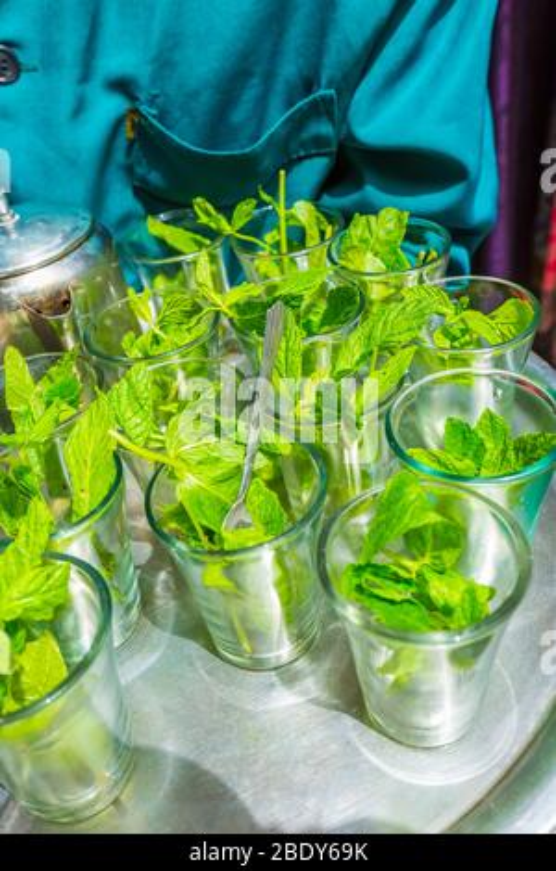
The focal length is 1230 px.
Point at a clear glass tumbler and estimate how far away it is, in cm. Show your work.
Location: (429, 660)
Endpoints: (408, 744), (451, 486)
Apparent size = √((451 - 408)² + (744 - 486)²) = 262 px
True size ≈ 8.8 cm
Distance from the camera = focal length × true size / apparent size = 1230 × 8.8 / 262 = 41.3 cm
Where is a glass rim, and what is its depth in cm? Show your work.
Location: (445, 634)
Endpoints: (321, 579), (529, 577)
Apparent size = √((529 - 321)² + (579 - 577)²) = 208 px
True size ≈ 6.6 cm
Distance from the camera = focal length × true size / apparent size = 1230 × 6.6 / 208 = 39.0 cm
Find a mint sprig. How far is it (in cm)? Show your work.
Location: (414, 566)
Endpoints: (384, 490), (442, 629)
Apparent size = √((442 - 384)² + (629 - 490)²) = 151 px
True size ≈ 5.1 cm
Distance from the camera = focal length × true size / apparent size = 1230 × 5.1 / 151 = 41.5 cm
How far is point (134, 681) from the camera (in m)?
0.462
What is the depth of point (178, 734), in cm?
44.1
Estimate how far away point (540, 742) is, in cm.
41.9
